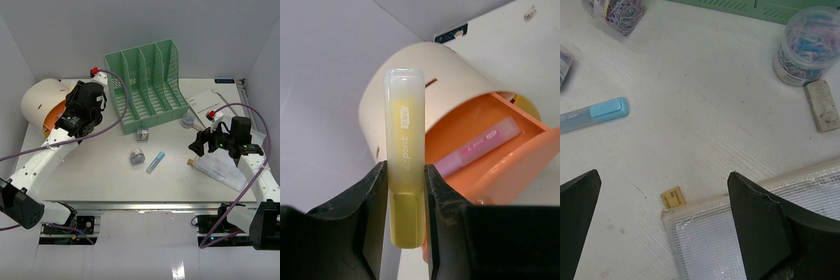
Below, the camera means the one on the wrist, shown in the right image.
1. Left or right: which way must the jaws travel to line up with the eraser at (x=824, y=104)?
Hmm, right.
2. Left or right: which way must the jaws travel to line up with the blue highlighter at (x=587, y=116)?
Hmm, left.
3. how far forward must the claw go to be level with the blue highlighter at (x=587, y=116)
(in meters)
Around 0.138 m forward.
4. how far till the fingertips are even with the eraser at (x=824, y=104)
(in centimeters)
It's 11.6 cm.
